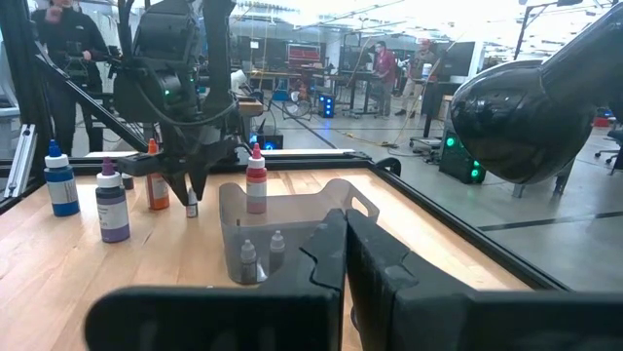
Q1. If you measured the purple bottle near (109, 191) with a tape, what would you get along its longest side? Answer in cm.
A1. 12.0 cm

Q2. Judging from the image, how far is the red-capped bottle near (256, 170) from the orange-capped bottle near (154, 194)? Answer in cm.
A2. 21.4 cm

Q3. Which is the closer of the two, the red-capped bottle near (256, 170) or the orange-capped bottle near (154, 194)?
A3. the red-capped bottle

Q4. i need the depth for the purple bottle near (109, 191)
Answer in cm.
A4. 43.1 cm

